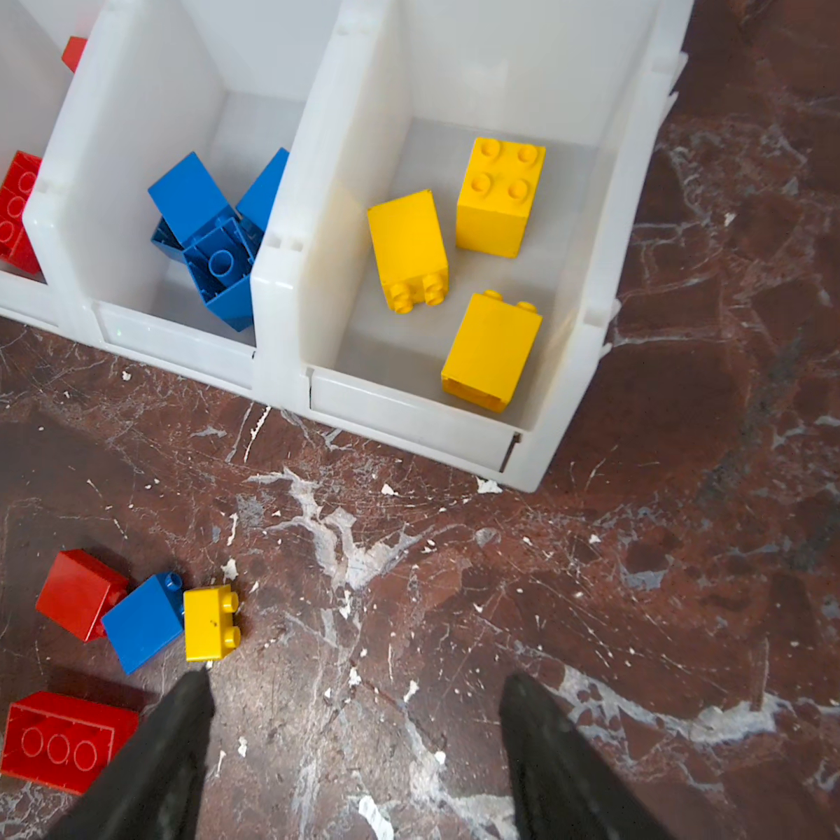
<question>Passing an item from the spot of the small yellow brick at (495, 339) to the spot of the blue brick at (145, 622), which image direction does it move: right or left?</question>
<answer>left</answer>
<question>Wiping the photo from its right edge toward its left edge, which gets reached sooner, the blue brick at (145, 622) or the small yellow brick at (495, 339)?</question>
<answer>the small yellow brick</answer>
